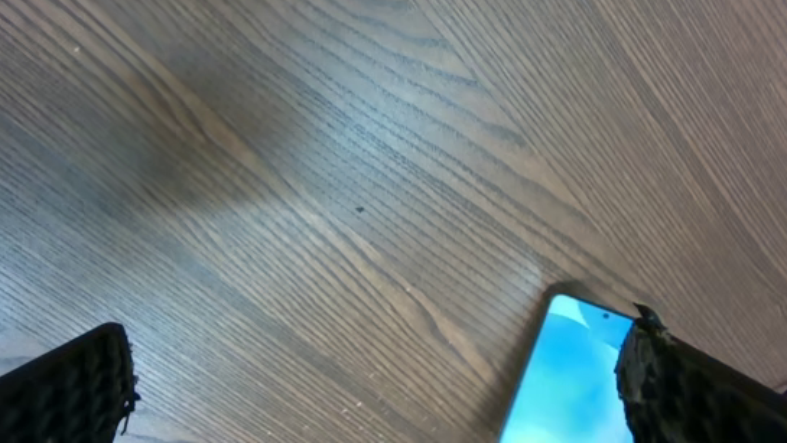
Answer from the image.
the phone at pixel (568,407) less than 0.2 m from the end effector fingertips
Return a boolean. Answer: false
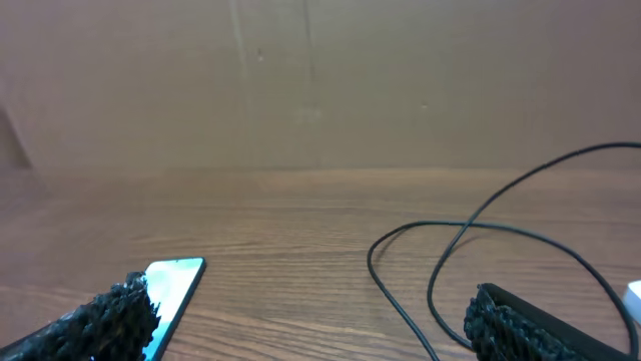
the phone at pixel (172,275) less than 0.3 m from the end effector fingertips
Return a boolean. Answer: false
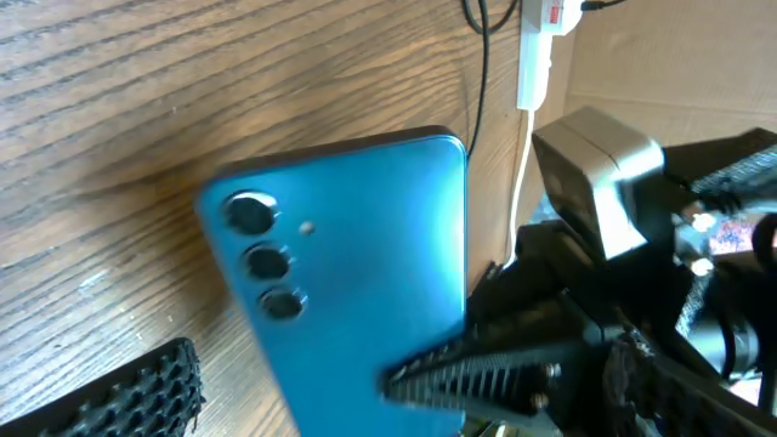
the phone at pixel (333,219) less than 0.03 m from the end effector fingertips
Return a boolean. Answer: false
